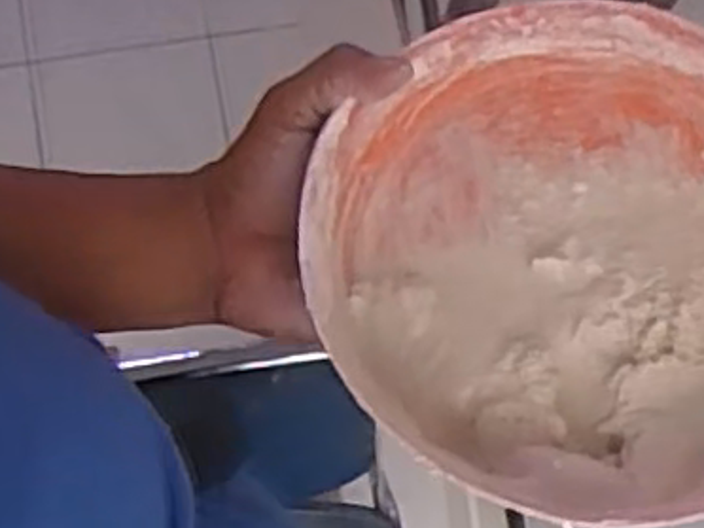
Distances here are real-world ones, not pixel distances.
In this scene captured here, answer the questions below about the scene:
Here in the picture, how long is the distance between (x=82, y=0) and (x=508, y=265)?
1557 mm

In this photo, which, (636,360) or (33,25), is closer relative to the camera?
(636,360)

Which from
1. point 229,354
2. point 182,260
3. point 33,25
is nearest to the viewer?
point 182,260

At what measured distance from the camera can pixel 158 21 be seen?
6.269 ft

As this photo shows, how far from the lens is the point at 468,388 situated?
1.538ft

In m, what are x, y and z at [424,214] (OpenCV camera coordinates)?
(0.031, -0.021, 0.500)

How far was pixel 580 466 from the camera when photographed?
440 millimetres

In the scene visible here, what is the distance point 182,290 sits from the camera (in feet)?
1.65

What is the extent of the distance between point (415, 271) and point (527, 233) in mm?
49

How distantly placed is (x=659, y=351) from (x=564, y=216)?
70 millimetres

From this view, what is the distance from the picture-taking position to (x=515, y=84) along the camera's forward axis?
514 mm

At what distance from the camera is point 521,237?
0.49m

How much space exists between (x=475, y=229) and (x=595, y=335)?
0.222 ft

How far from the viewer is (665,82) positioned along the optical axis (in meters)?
0.49

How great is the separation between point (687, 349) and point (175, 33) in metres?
1.56

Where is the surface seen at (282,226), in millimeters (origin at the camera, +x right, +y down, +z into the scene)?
(-28, -16, 486)

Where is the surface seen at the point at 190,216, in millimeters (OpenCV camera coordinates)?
(-67, -20, 499)

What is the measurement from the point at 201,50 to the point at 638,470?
156.6 cm

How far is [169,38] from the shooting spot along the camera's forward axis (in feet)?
6.24

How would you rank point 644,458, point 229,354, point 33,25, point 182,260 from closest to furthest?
1. point 644,458
2. point 182,260
3. point 229,354
4. point 33,25

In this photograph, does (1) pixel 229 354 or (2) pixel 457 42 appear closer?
(2) pixel 457 42

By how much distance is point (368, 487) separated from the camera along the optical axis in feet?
4.67

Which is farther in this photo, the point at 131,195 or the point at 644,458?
the point at 131,195
